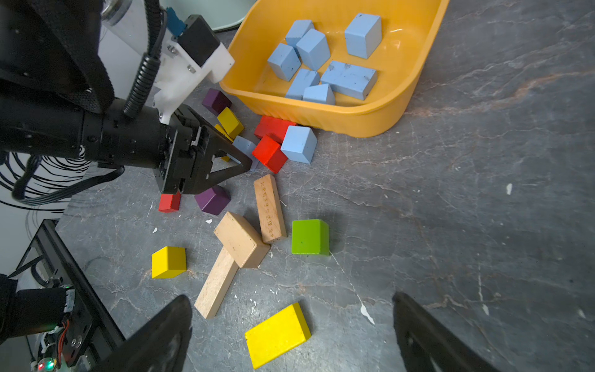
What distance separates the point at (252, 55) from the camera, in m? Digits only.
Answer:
0.313
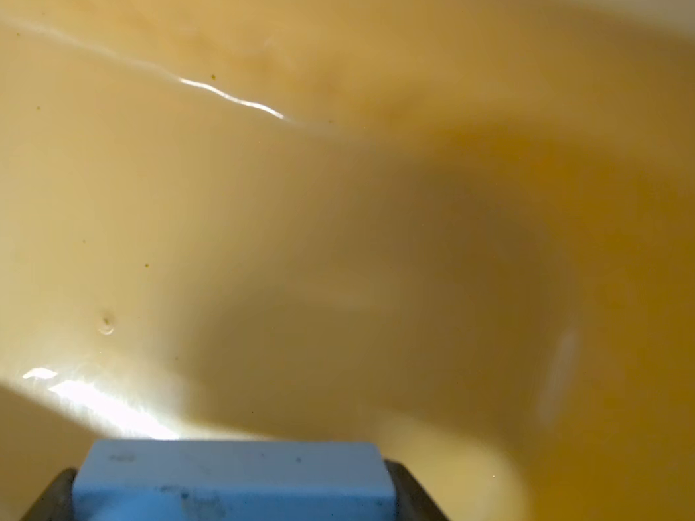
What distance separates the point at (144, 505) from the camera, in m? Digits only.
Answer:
0.076
